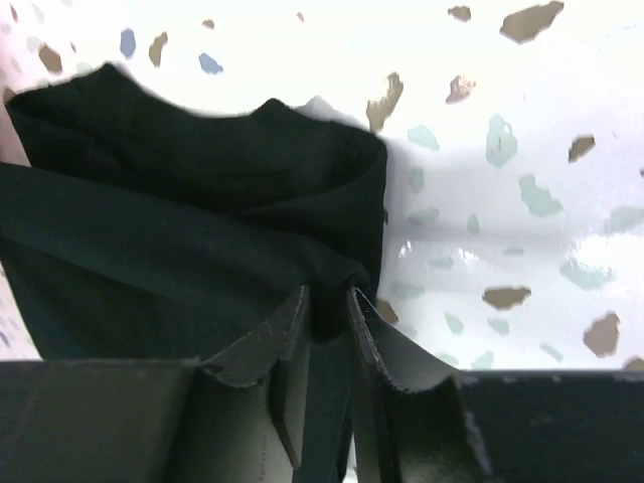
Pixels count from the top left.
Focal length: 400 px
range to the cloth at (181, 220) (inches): 7.1
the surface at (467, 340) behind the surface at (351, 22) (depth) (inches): 1.2
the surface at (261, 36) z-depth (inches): 7.0
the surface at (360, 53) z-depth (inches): 6.4
